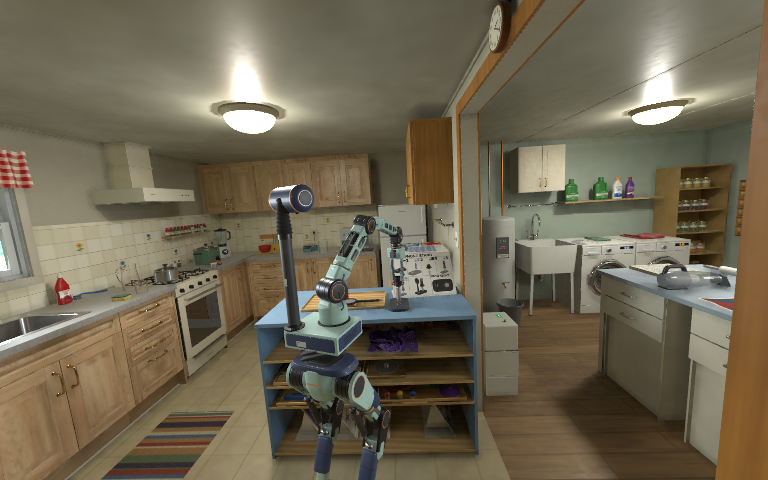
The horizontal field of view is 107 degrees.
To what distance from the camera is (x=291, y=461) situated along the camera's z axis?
171.6cm

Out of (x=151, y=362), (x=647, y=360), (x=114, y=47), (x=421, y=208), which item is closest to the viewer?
(x=114, y=47)

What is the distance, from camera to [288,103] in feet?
6.04

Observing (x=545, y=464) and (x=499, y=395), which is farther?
(x=499, y=395)

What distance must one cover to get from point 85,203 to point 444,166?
2903 mm

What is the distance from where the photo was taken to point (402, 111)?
215.4 cm

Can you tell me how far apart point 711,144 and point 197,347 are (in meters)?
6.39

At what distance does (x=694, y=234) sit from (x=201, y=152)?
6272mm

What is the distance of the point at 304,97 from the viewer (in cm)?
175.6

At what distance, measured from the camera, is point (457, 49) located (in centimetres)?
129.8

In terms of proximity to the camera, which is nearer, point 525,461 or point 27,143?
point 525,461

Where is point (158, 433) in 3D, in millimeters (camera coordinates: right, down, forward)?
(-1568, 1345, 1998)

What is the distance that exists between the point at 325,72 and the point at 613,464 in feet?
8.49

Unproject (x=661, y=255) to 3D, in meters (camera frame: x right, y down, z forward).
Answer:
(3.241, 0.181, 3.357)

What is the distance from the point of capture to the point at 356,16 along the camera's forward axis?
1.02m

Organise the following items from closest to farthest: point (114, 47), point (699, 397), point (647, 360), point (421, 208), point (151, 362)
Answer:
point (114, 47), point (699, 397), point (647, 360), point (151, 362), point (421, 208)

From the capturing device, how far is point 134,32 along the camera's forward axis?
3.401ft

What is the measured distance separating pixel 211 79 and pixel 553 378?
308.0 centimetres

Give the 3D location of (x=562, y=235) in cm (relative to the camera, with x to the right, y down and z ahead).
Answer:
(244.8, -6.2, 394.2)

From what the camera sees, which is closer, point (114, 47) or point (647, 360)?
point (114, 47)

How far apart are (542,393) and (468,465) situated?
35.58 inches

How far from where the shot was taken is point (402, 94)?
180.8 centimetres

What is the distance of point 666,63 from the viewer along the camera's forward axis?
1.59 meters
